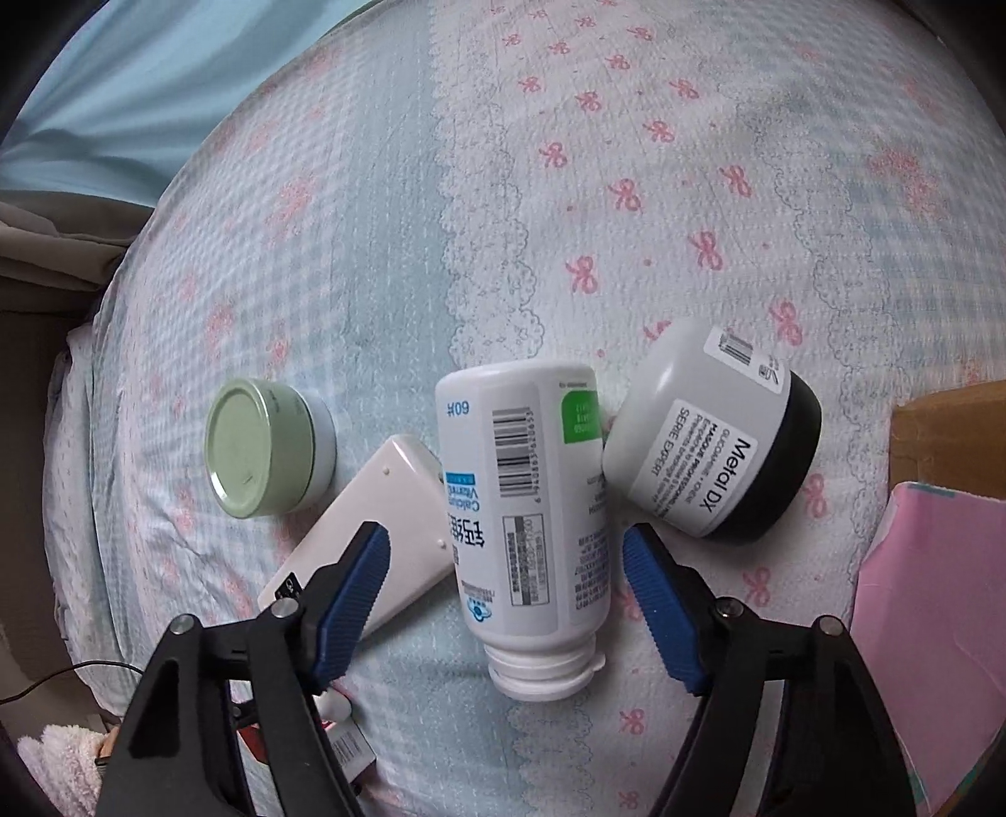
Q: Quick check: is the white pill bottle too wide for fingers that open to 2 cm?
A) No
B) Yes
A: B
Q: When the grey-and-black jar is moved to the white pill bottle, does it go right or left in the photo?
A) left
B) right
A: A
